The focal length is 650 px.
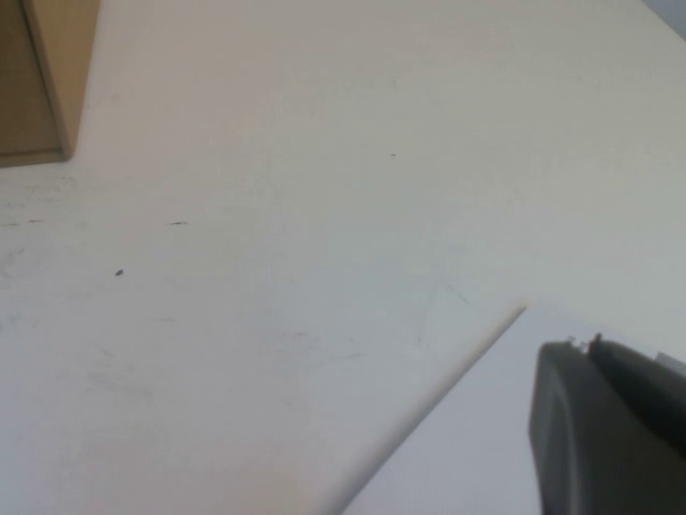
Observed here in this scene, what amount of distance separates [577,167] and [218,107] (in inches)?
9.28

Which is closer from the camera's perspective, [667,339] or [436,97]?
[667,339]

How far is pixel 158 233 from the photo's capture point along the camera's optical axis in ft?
1.124

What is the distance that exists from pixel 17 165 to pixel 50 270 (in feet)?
0.337

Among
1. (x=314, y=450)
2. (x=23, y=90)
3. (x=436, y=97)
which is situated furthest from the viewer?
(x=436, y=97)

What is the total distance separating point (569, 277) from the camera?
319 mm

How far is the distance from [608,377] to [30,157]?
0.370 meters

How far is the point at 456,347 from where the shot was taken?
0.285 meters

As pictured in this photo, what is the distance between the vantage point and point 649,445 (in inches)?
3.12

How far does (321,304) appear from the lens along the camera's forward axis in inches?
11.97

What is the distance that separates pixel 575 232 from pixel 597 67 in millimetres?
205

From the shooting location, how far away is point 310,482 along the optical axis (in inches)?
9.33

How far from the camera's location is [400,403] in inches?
10.34

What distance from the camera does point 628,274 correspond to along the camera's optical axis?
1.052 feet

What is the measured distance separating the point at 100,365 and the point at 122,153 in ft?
0.551

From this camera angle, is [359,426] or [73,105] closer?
[359,426]

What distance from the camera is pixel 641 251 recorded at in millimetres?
333

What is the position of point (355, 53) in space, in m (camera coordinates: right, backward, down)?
(0.016, -0.505, -0.165)

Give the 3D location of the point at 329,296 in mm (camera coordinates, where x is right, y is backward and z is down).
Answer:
(-2, -308, 15)

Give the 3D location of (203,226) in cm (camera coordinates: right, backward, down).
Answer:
(-7.0, -34.7, -2.0)

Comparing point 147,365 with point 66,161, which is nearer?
point 147,365

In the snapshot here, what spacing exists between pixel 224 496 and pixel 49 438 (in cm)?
7.3

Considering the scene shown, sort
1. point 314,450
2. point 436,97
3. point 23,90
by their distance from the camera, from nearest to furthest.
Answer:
point 314,450, point 23,90, point 436,97
